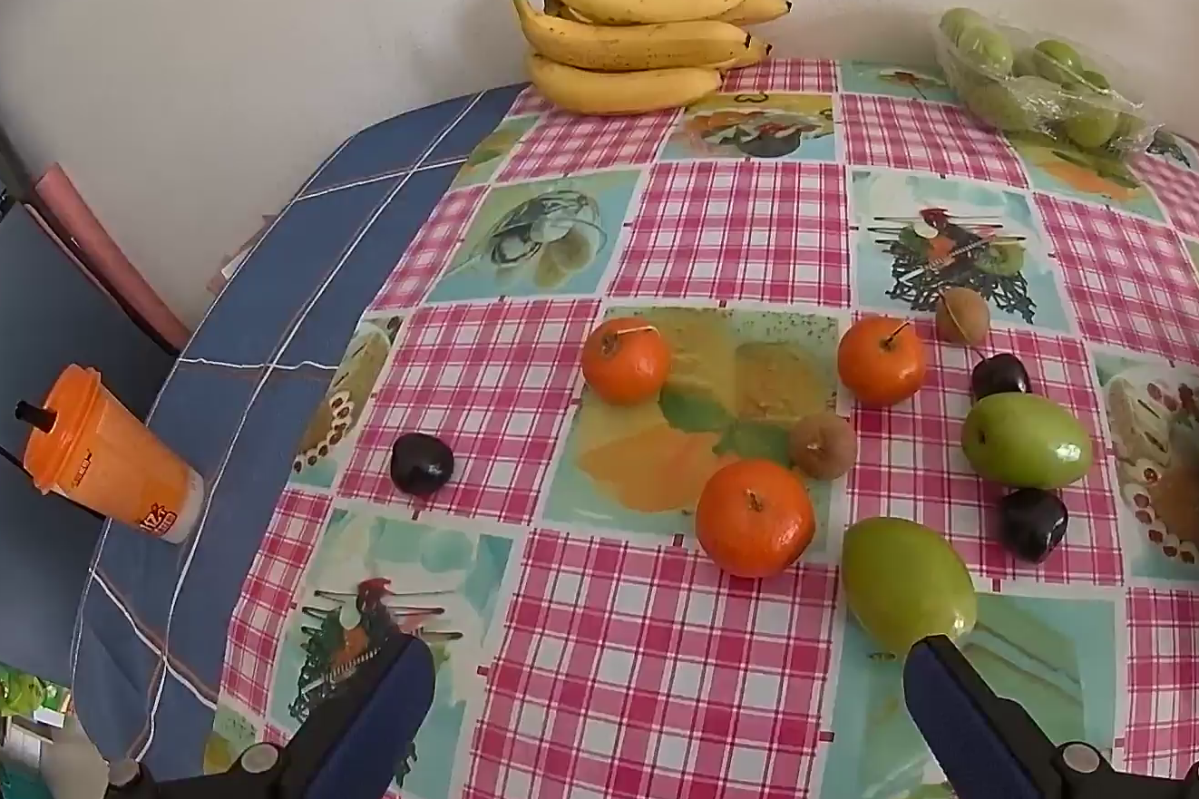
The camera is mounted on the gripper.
Operator: how wide would u say the orange at (756,513) is
(a) 0.6 centimeters (b) 2.1 centimeters (c) 3.9 centimeters (d) 1.1 centimeters
Robot: (c) 3.9 centimeters
Operator: Give an estimate of the distance between the green fruit at (1018,440) and the orange at (756,513).
(a) 10.0 centimeters (b) 6.7 centimeters
Robot: (a) 10.0 centimeters
Operator: depth from camera for the orange at (756,513)
(a) 17.6 centimeters (b) 33.8 centimeters
Robot: (a) 17.6 centimeters
